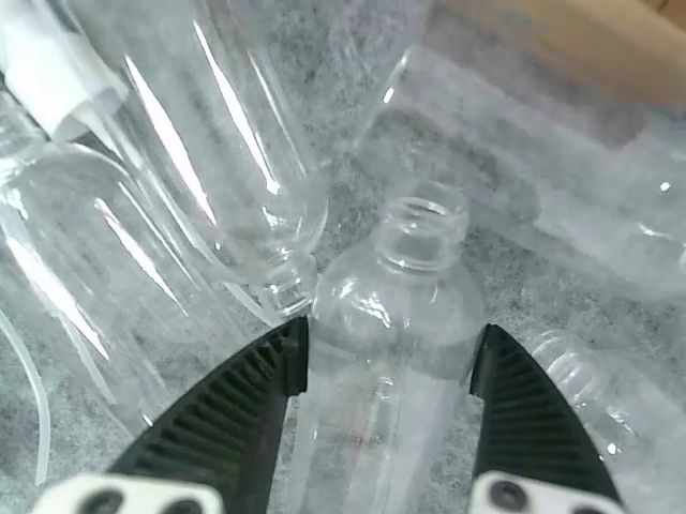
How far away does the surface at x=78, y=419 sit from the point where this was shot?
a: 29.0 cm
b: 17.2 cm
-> b: 17.2 cm
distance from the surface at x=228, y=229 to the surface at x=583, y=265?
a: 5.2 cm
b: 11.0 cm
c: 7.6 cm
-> b: 11.0 cm
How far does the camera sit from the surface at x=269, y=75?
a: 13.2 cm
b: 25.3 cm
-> a: 13.2 cm
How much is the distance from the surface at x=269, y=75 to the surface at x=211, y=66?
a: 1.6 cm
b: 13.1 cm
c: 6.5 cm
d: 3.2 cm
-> a: 1.6 cm
